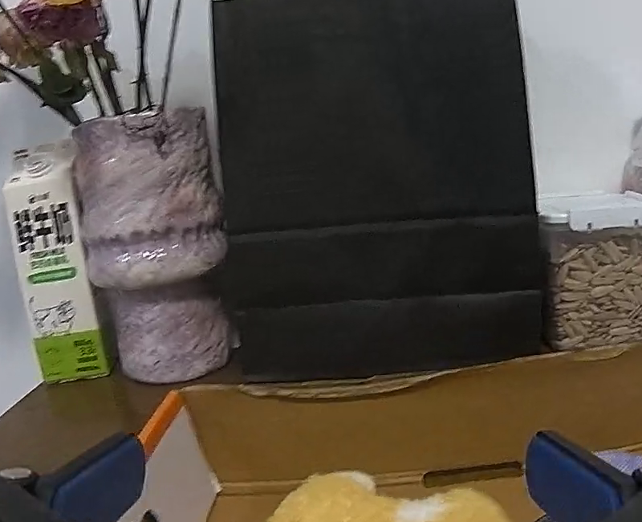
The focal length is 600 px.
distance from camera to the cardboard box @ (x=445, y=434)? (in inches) Approx. 12.8 in
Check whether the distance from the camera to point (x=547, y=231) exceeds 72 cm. No
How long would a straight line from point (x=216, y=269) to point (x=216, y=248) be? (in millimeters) Approx. 25 mm
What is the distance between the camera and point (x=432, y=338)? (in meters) Approx. 0.485 m
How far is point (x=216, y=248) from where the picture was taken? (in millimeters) Approx. 521 mm
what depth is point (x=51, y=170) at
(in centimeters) Approx. 53.1 cm
